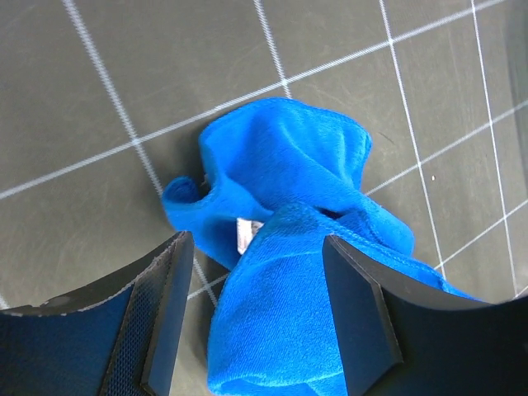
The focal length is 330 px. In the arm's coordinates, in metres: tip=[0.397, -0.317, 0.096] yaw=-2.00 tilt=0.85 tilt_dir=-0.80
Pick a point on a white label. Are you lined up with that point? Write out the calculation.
White label: at (248, 228)
Spot straight below the gripper: (228, 223)
Gap right in the image ≈ 0.011 m
Gap up in the image ≈ -0.002 m
Image right, in the arm's axes = (cos(yaw), sin(yaw)) = (cos(-2.00), sin(-2.00)) = (-0.416, -0.909)
Image up, in the arm's axes = (-sin(yaw), cos(yaw)) = (0.909, -0.416)
Move = gap right · image right + gap up · image up = 0.011 · (-0.416, -0.909) + (-0.002) · (0.909, -0.416) = (-0.006, -0.009) m
Target = tip + move = (0.397, -0.317) + (-0.006, -0.009) = (0.391, -0.326) m
Distance to move = √((-0.006)² + (-0.009)²) = 0.011 m
Lined up (within 0.02 m)? 0.011 < 0.02, so yes
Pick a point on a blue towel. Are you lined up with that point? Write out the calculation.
Blue towel: at (285, 160)
Spot straight below the gripper: (228, 223)
Gap right in the image ≈ 0.040 m
Gap up in the image ≈ 0.038 m
Image right, in the arm's axes = (cos(yaw), sin(yaw)) = (cos(-2.00), sin(-2.00)) = (-0.416, -0.909)
Image up, in the arm's axes = (-sin(yaw), cos(yaw)) = (0.909, -0.416)
Move = gap right · image right + gap up · image up = 0.040 · (-0.416, -0.909) + 0.038 · (0.909, -0.416) = (0.018, -0.052) m
Target = tip + move = (0.397, -0.317) + (0.018, -0.052) = (0.415, -0.369) m
Distance to move = √(0.018² + (-0.052)²) = 0.055 m
Lined up (within 0.02 m)? 0.055 ≥ 0.02, so no
